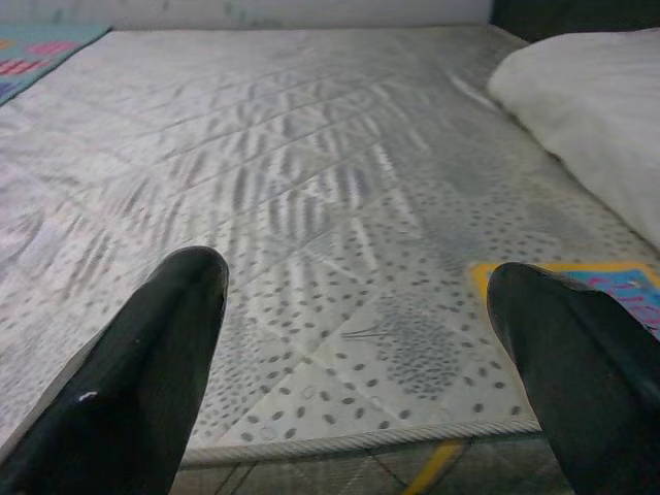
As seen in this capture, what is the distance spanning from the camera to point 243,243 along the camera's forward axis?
44.8 cm

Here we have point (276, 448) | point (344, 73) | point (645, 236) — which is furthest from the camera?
point (344, 73)

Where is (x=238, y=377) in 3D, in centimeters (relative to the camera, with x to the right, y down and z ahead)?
(-7.2, 10.0, 31.9)

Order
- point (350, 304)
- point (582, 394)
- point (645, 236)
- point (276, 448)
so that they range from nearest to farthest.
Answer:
point (582, 394), point (276, 448), point (350, 304), point (645, 236)

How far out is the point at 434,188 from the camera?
0.549 m

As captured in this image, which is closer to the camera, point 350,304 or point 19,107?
point 350,304

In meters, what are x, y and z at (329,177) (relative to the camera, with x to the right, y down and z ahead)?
(-0.005, -0.092, 0.566)

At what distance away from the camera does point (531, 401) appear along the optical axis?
87 millimetres

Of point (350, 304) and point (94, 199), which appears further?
point (94, 199)

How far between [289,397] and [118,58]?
3.447ft

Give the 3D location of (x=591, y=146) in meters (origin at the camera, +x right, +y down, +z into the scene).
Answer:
(0.330, -0.127, 0.534)

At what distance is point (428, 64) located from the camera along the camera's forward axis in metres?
1.012

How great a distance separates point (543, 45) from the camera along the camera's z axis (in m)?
0.708

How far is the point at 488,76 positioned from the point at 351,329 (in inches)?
32.30

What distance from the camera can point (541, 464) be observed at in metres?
0.293

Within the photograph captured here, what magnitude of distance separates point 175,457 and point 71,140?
727 millimetres

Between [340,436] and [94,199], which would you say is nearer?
[340,436]

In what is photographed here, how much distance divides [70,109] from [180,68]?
0.288m

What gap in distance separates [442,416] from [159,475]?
0.263 m

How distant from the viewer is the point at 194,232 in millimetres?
465

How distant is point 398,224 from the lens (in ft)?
1.581

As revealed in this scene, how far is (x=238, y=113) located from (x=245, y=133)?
0.283ft

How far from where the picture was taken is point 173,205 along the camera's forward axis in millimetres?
507
